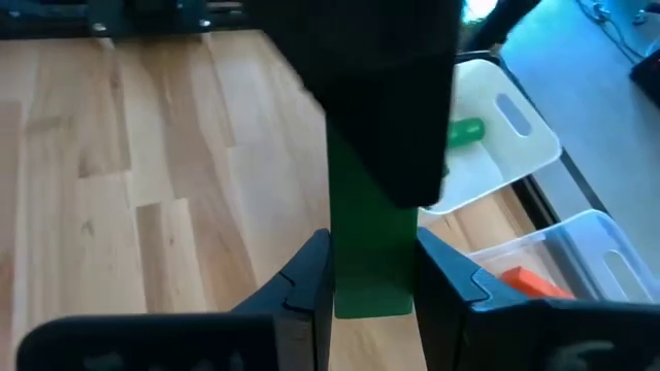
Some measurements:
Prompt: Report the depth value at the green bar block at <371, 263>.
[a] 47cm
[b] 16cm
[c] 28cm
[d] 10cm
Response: d

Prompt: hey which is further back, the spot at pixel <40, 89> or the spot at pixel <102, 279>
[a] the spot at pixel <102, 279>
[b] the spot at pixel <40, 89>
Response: b

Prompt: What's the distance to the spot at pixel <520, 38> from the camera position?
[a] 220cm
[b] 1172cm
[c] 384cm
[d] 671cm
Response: a

